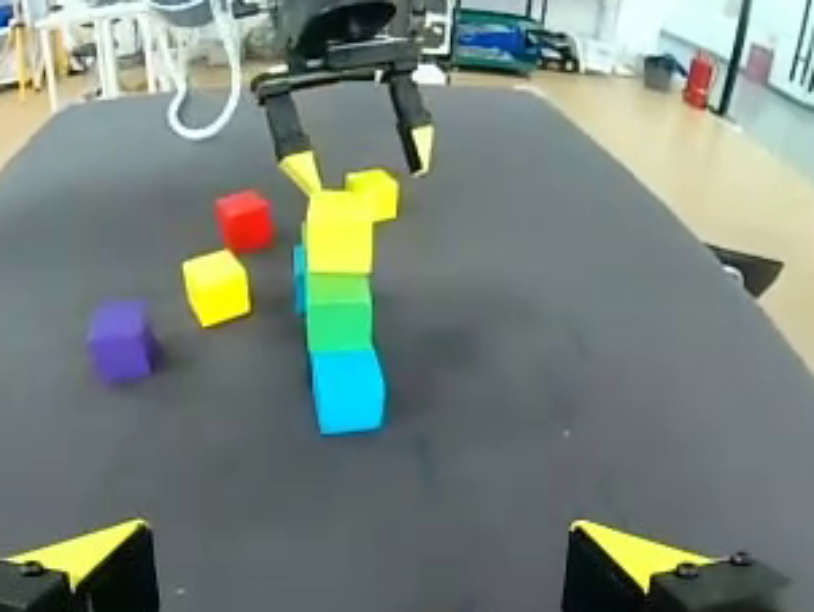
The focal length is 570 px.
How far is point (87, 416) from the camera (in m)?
0.267
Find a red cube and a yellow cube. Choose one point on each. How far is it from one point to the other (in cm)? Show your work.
Red cube: pixel (246, 217), depth ≈ 38.0 cm
Yellow cube: pixel (216, 281), depth ≈ 31.6 cm
Offset across the image ≈ 5.0 cm
Depth offset = 38.0 − 31.6 = 6.4 cm
Total distance = √(offset across the image² + depth offset²) = √(5.0² + 6.4²) = 8.1 cm
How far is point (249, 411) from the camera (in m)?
0.280
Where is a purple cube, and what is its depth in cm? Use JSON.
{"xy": [122, 335], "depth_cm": 27.2}
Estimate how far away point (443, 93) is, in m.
0.713
